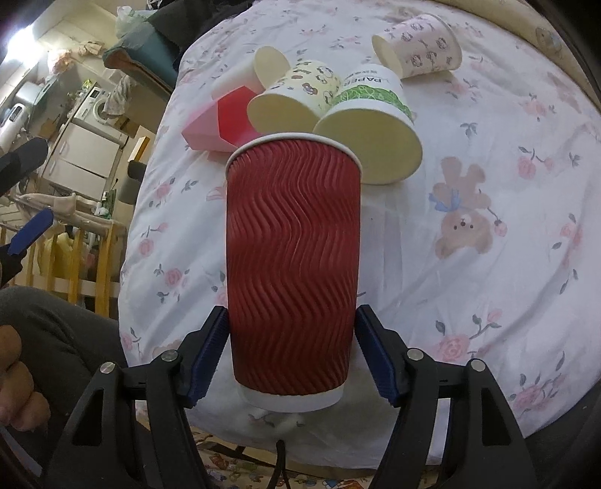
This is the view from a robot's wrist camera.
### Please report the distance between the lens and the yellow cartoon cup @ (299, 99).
Roughly 13.5 centimetres.

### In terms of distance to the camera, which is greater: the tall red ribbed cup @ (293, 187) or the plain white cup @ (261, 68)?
The plain white cup.

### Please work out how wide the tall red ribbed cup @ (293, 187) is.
Roughly 6.2 centimetres.

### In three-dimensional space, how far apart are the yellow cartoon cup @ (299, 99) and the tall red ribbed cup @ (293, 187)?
Roughly 8.7 centimetres.

